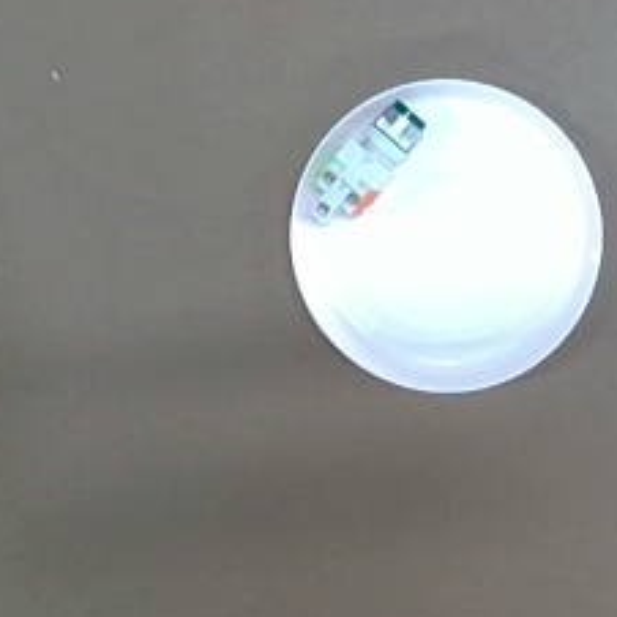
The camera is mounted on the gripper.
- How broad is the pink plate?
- Approximately 18.5 cm
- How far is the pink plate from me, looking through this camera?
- Approximately 63.8 cm
